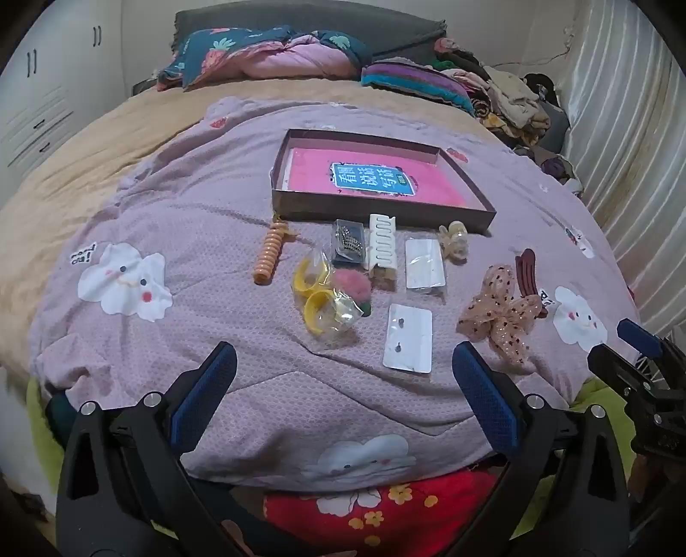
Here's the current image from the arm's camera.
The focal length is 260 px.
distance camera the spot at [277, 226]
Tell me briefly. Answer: The distance from the camera to the spot at [277, 226] is 27.0 centimeters.
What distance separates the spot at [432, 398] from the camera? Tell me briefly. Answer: The spot at [432, 398] sits 19.7 centimeters from the camera.
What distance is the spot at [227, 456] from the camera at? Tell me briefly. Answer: From where the picture was taken, the spot at [227, 456] is about 15.0 centimeters away.
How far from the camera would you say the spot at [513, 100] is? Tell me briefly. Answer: The spot at [513, 100] has a depth from the camera of 123.0 centimeters.
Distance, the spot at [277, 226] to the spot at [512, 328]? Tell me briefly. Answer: The distance separating the spot at [277, 226] and the spot at [512, 328] is roughly 26.5 centimeters.
